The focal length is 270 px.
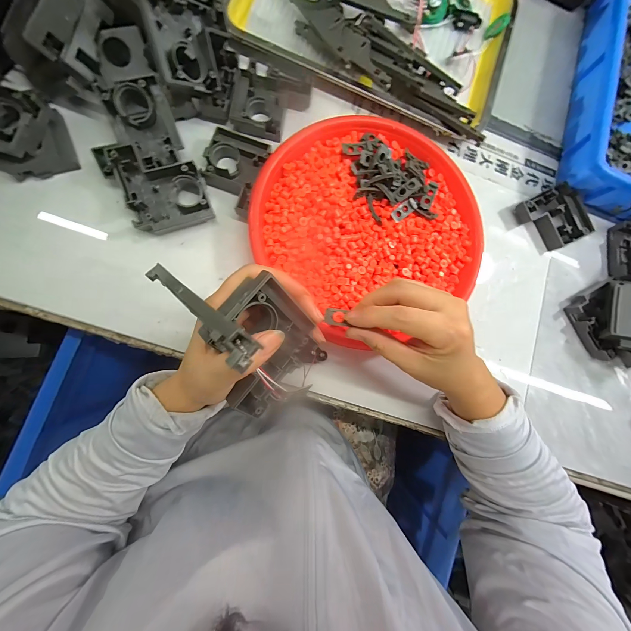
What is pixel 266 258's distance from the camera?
0.888ft

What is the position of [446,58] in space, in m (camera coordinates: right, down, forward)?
(0.175, -0.344, 0.356)

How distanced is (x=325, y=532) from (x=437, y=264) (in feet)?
0.904

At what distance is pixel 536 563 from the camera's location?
0.219 metres

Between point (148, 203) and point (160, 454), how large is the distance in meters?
0.242

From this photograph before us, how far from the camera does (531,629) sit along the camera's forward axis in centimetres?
18.3

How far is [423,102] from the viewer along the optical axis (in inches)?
12.86

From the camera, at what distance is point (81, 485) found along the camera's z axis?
0.696 feet

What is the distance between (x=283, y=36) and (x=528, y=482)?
21.83 inches

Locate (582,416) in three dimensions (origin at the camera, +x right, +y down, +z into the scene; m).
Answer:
(0.333, 0.126, 0.332)

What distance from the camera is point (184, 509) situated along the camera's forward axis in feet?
0.732

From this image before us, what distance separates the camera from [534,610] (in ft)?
0.627

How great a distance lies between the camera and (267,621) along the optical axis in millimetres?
158

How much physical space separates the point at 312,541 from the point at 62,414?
0.357 metres

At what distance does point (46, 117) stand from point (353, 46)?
32.6 centimetres

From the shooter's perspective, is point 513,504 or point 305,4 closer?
point 513,504

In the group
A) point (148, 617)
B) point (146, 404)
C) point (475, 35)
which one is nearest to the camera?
point (148, 617)

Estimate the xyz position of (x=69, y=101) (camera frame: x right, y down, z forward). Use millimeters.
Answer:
(-263, -228, 284)

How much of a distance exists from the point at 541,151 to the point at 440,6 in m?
0.229

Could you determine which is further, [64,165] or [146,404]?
[64,165]

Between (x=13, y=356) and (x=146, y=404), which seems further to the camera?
(x=13, y=356)

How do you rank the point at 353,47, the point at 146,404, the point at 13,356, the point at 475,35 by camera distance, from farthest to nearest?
1. the point at 13,356
2. the point at 475,35
3. the point at 353,47
4. the point at 146,404

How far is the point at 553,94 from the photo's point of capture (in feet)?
1.271
